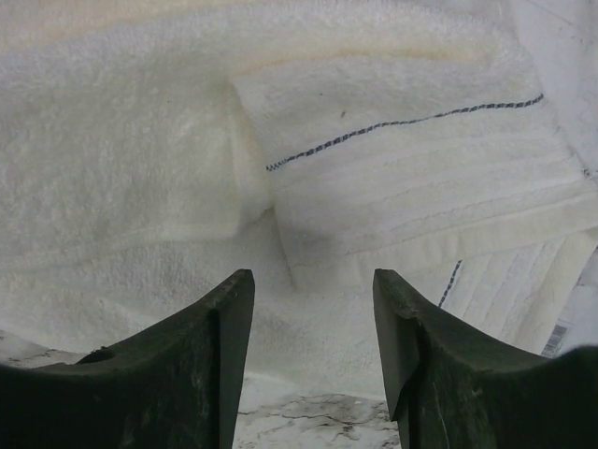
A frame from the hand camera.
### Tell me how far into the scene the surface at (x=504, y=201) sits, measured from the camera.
About 191 millimetres

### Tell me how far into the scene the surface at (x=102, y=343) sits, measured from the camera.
About 176 millimetres

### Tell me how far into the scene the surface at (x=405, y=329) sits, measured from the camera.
About 88 millimetres

